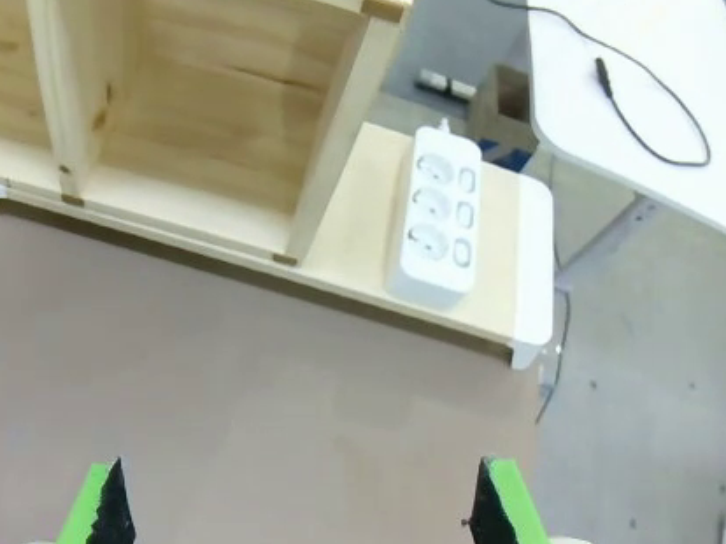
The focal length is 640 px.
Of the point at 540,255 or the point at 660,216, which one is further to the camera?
the point at 660,216

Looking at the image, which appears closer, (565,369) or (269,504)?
(269,504)

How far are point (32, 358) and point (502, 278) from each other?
1.439 feet

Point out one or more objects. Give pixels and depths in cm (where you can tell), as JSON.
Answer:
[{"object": "white power strip", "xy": [439, 213], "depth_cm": 56.9}, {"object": "cable", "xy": [602, 72]}, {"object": "white side table", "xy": [709, 76], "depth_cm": 110.0}]

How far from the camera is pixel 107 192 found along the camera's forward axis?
504 millimetres

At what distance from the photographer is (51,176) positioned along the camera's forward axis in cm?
49.7

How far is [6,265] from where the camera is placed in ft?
1.701

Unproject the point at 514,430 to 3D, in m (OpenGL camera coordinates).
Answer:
(0.149, -0.151, -0.593)

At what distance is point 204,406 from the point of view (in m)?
0.518

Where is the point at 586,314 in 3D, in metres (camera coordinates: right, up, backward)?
(0.709, -0.129, -1.929)

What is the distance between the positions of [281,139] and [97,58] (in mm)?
196

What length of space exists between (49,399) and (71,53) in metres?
0.283

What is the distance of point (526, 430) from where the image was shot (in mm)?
597

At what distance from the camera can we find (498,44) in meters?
2.362

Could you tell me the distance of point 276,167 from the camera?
22.23 inches

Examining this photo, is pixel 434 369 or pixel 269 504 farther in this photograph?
pixel 434 369

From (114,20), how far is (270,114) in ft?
0.608

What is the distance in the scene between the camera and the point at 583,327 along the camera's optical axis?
1907 mm
